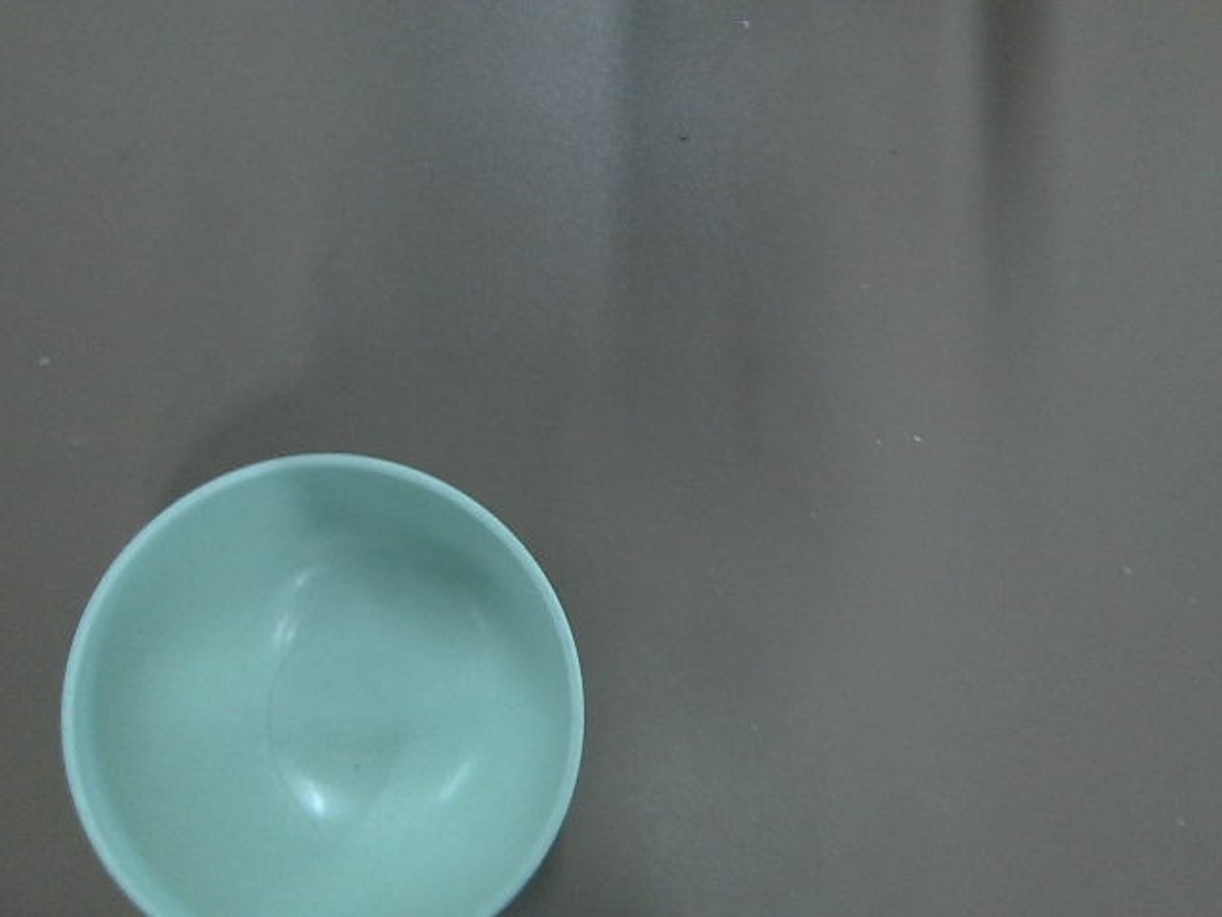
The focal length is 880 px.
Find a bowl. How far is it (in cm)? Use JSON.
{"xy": [325, 707], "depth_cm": 27.8}
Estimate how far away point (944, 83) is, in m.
0.295
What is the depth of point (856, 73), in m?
0.295
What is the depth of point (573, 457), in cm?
28.8
